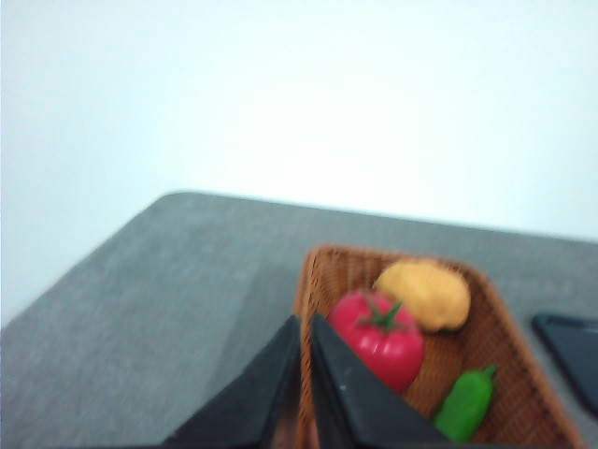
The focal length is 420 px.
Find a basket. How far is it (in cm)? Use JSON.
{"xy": [322, 282], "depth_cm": 45.8}
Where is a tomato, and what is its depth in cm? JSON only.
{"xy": [378, 338], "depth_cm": 32.2}
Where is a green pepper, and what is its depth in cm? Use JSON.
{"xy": [464, 405], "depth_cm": 31.5}
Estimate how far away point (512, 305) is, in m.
0.534
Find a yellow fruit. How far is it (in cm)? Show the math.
Location: (425, 295)
Edge pixels: (394, 262), (465, 321)
Size in pixels = √((465 − 394)² + (321 − 262)²) = 92 px
Real size ≈ 9.0 cm
Depth = focal length × real size ÷ size in pixels = 420 × 9.0 ÷ 92 = 41.1 cm
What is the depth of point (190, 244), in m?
0.593
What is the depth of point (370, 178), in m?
0.752
